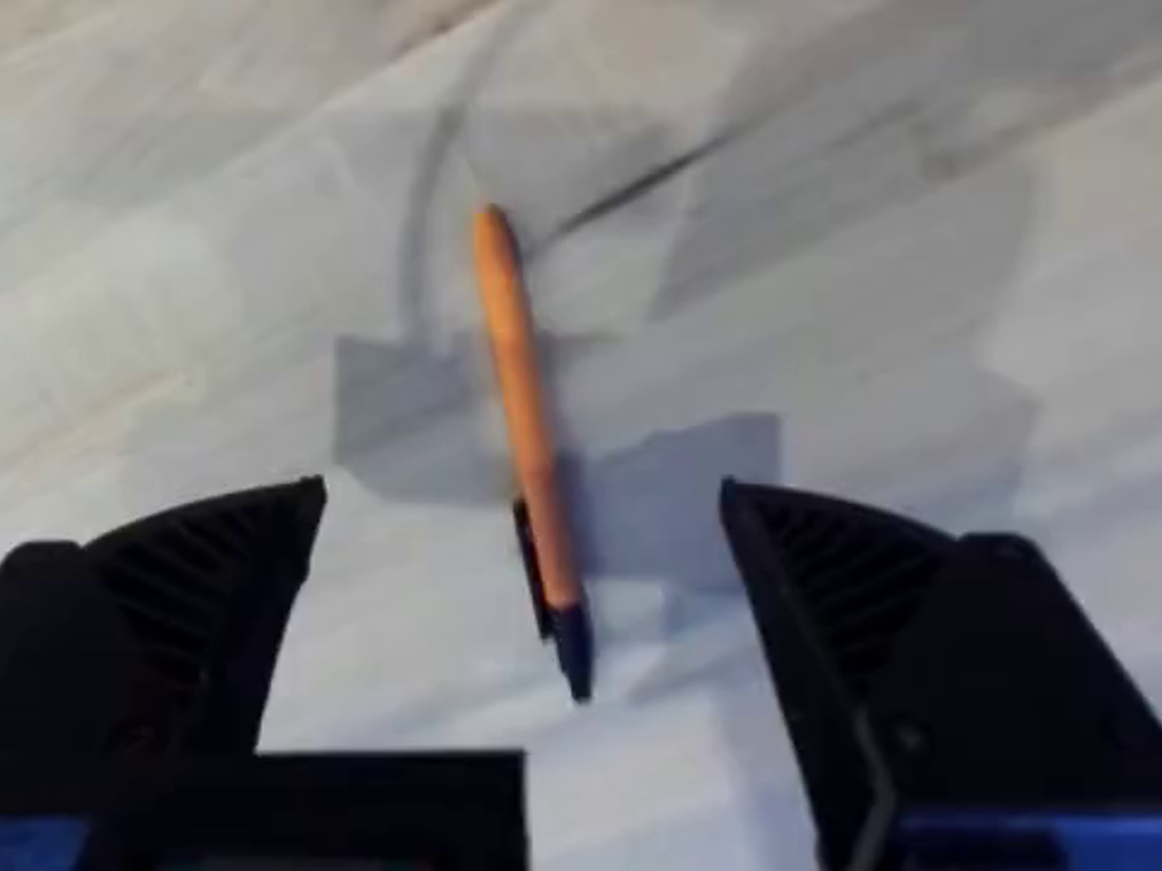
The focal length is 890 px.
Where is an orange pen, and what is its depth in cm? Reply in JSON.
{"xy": [507, 306], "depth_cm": 24.1}
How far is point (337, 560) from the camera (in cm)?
27.6
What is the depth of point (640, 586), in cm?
26.5
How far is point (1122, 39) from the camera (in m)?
0.211
